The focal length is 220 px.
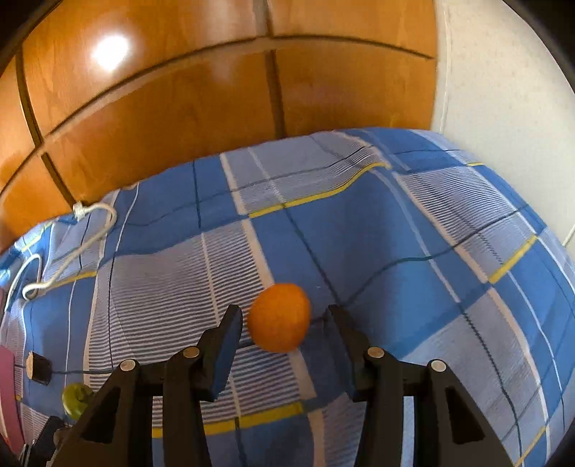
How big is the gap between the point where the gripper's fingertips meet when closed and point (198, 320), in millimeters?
59

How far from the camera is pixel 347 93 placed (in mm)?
295

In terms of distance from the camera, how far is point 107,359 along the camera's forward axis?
0.114m

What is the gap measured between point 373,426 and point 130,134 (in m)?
0.382

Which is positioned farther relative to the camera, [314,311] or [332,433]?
[314,311]

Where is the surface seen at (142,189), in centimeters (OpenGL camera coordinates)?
(-19.4, 8.5, -25.3)

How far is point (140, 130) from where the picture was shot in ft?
0.777

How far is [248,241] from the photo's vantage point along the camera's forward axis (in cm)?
17.6

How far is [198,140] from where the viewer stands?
0.286 metres

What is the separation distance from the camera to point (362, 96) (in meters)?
0.304

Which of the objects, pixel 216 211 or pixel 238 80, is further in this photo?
pixel 238 80

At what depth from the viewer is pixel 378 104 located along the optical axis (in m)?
0.320

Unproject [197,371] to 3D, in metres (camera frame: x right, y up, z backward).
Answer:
(-0.032, -0.045, -0.069)

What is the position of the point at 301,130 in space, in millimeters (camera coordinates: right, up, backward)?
(31, 198, -327)

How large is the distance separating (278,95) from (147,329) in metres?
0.336

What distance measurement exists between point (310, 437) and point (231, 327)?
0.230ft

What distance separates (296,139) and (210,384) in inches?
12.55

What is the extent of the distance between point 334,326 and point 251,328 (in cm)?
4.2

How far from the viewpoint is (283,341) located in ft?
0.341

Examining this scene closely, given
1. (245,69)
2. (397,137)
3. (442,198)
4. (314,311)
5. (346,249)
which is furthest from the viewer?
(397,137)

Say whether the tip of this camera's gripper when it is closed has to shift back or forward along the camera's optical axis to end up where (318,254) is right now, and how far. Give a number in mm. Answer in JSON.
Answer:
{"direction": "forward", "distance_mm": 30}

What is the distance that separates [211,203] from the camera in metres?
0.214

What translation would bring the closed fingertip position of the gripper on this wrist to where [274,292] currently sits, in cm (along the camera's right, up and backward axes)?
(-0.5, 1.5, 1.6)

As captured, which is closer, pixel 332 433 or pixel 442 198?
pixel 332 433

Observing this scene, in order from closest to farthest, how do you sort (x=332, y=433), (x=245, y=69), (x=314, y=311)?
1. (x=332, y=433)
2. (x=314, y=311)
3. (x=245, y=69)

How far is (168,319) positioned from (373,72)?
0.456 meters

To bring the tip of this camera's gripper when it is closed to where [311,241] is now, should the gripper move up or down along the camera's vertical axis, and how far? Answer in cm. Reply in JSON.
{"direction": "up", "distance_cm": 4.3}
